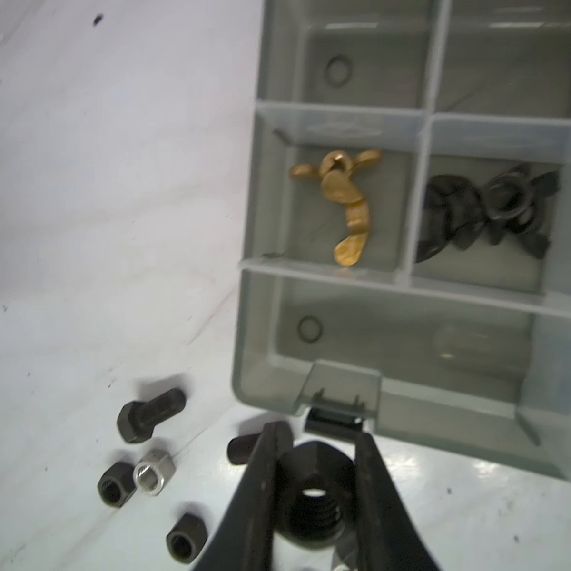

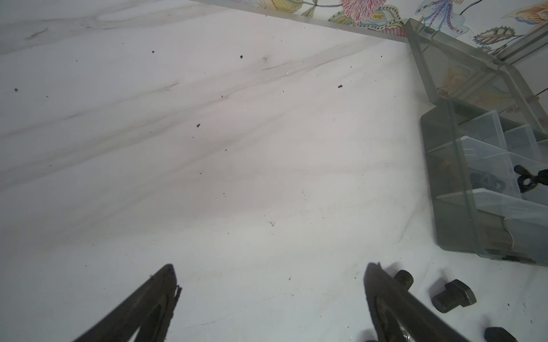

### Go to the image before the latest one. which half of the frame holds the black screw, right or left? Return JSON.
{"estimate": "left"}

